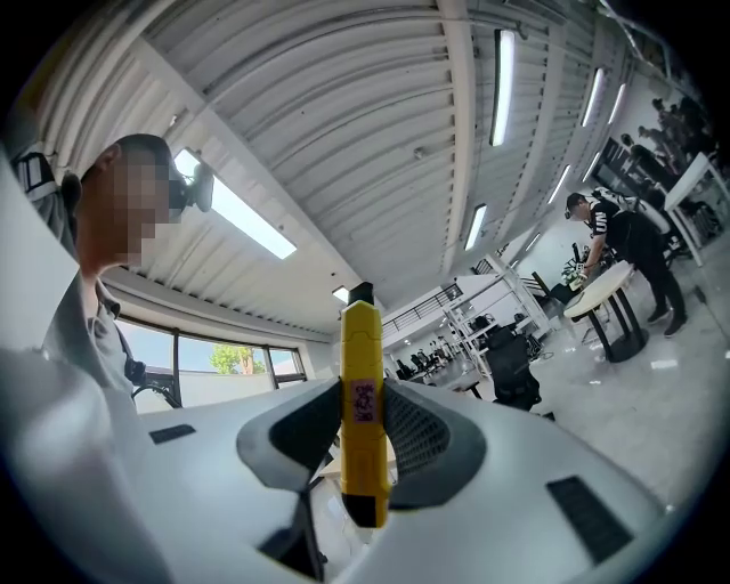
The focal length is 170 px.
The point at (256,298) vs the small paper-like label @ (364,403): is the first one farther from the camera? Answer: Yes
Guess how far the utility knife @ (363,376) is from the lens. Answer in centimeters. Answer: About 10.8 cm
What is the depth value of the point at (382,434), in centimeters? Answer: About 9.7 cm
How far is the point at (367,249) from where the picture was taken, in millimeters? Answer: About 2696 mm
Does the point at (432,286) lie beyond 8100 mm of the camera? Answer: No
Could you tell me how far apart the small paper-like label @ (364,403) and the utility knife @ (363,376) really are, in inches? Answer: About 0.7 in
